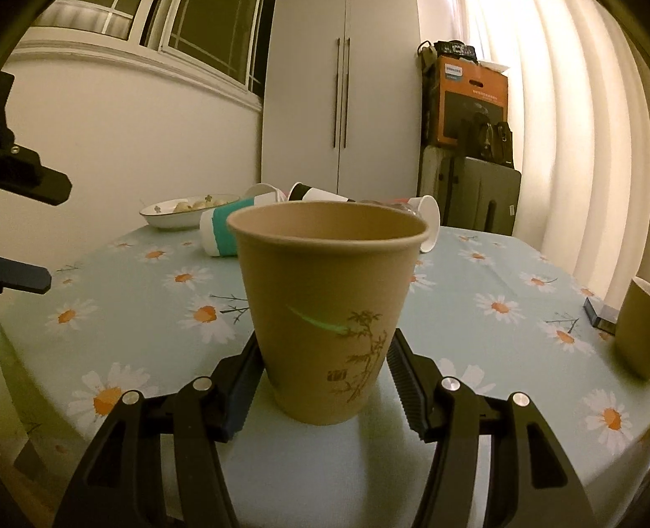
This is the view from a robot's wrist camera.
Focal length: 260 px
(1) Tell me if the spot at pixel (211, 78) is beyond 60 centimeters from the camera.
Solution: Yes
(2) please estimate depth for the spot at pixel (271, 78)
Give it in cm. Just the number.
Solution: 133.2
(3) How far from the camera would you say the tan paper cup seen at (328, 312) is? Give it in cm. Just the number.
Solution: 6.7
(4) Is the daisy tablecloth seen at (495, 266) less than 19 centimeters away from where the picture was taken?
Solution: No
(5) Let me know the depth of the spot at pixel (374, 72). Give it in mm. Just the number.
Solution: 1248
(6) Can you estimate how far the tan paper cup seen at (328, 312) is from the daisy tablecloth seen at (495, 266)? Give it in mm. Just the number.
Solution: 323
